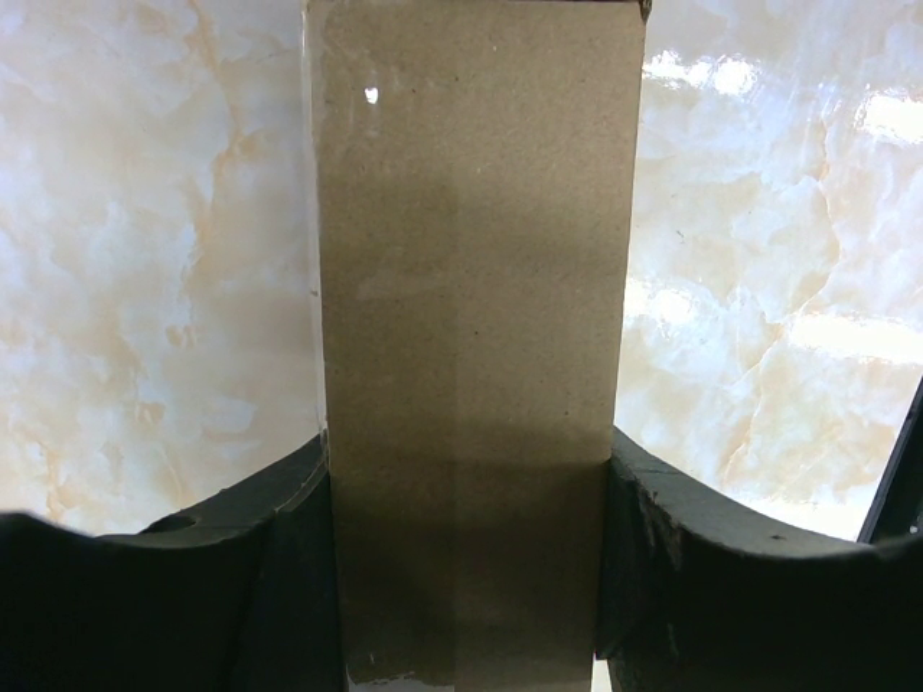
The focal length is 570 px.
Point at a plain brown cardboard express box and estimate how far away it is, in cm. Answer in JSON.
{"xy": [476, 121], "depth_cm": 8.5}
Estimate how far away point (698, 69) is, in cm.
17.4
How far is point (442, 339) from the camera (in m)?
0.093
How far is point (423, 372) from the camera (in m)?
0.095
